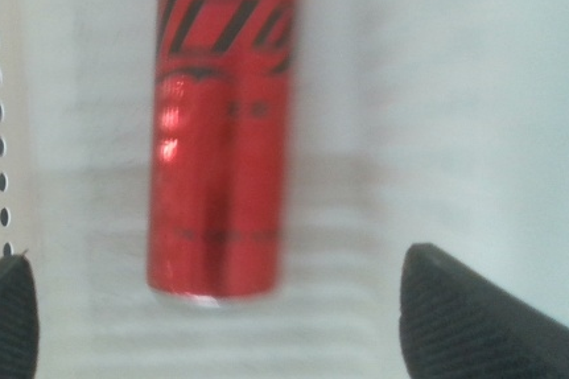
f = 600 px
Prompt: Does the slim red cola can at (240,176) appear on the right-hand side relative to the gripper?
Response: yes

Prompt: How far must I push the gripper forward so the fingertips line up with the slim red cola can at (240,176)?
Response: Roughly 91 millimetres ahead of the tips.

